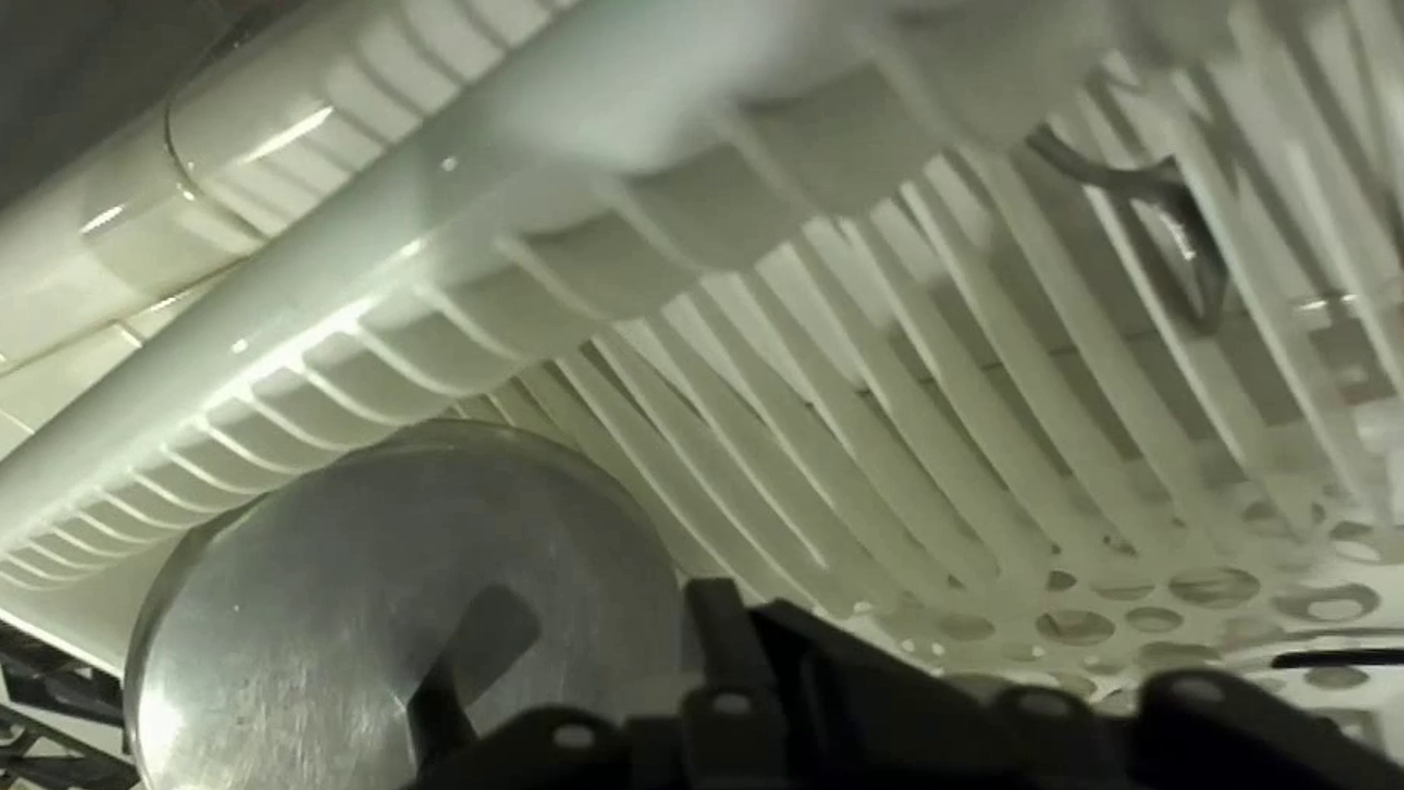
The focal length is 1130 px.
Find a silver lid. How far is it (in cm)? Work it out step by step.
Position in the image: (276, 658)
Endpoints: (129, 740), (650, 524)
Size in pixels = √((650 − 129)² + (740 − 524)²) = 564 px
Physical size ≈ 15.0 cm
Distance = focal length × physical size / size in pixels = 1130 × 15.0 / 564 = 30.1 cm
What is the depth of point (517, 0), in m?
0.231
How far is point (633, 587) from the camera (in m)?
0.318
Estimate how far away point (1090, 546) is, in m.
0.310
